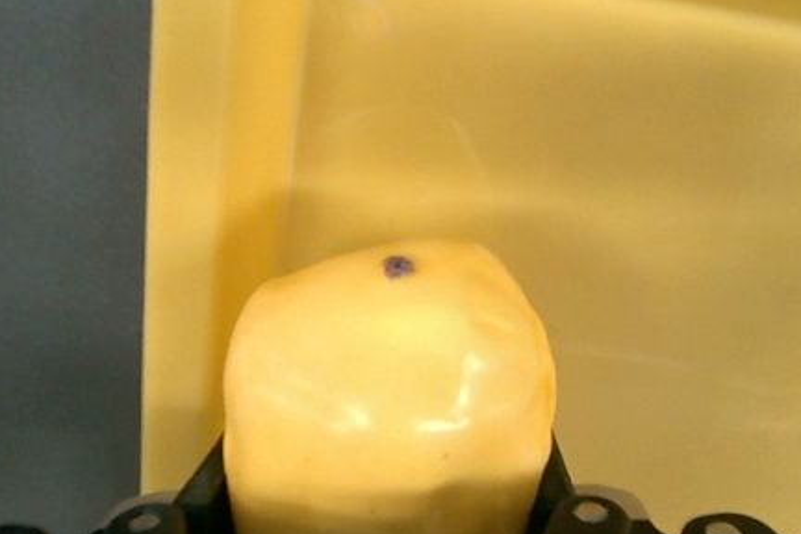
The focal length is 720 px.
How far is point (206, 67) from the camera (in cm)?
13.4
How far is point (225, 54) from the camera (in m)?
0.13
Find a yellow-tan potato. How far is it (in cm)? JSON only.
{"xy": [388, 397], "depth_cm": 11.4}
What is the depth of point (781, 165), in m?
0.17
